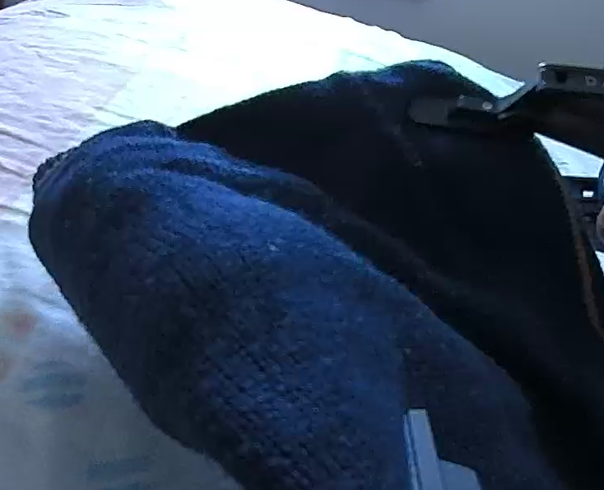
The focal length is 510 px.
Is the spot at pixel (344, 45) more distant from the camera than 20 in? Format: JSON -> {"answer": true}
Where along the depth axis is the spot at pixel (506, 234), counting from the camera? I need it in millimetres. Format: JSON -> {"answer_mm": 191}
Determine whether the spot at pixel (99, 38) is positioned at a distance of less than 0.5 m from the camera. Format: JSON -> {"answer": false}
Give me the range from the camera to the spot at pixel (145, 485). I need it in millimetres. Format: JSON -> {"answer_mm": 173}
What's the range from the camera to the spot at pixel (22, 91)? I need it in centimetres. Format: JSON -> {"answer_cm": 42.9}
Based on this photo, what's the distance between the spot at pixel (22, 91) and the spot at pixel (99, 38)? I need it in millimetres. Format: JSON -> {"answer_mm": 229}
